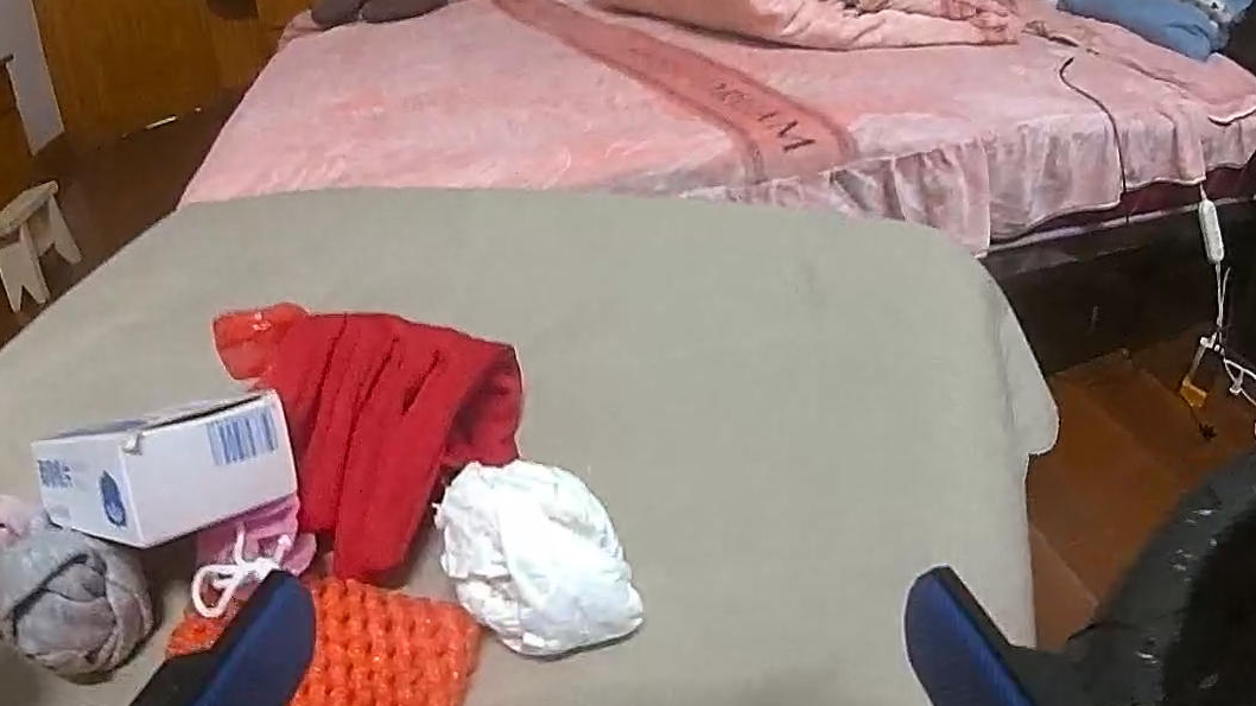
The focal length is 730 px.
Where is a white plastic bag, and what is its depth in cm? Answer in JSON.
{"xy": [533, 557], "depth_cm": 17.2}
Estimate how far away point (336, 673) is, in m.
0.17
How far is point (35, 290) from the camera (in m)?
1.53
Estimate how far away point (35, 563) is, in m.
0.16
